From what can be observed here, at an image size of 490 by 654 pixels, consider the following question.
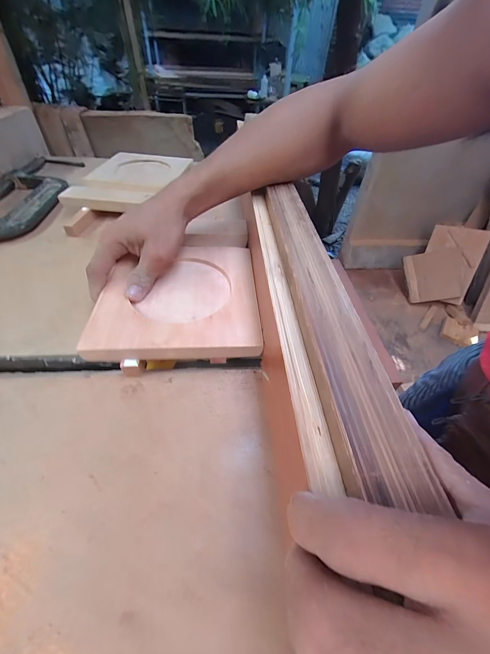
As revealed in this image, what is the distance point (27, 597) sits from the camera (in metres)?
0.160

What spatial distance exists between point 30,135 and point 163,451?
2.620ft

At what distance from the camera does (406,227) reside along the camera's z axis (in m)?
1.784

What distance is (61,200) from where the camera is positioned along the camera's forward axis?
45.0 centimetres

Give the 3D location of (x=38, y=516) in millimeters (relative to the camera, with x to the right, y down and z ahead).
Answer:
(-145, 133, 185)

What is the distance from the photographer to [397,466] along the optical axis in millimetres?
119

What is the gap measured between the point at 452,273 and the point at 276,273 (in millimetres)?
1843

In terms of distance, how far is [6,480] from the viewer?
0.198 m

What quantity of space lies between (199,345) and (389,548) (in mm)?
194

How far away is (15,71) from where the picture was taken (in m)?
1.065

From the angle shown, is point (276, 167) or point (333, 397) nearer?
point (333, 397)

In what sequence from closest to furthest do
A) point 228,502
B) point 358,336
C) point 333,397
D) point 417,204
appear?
point 333,397
point 358,336
point 228,502
point 417,204

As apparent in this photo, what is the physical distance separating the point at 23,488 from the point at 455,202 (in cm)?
229.8

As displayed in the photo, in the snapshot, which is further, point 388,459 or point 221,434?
point 221,434

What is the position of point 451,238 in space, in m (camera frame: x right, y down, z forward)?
(1.209, -0.521, 1.550)

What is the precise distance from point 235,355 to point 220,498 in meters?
0.118

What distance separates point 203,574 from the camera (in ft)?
0.554

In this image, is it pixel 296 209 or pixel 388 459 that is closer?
pixel 388 459

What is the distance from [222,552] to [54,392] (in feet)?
0.650

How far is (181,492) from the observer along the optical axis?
0.197 m

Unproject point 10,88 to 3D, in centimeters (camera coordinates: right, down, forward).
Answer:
(-96.9, -98.5, 109.3)

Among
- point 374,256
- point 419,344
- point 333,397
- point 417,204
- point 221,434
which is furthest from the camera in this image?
point 374,256

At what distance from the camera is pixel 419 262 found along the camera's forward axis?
5.230 ft
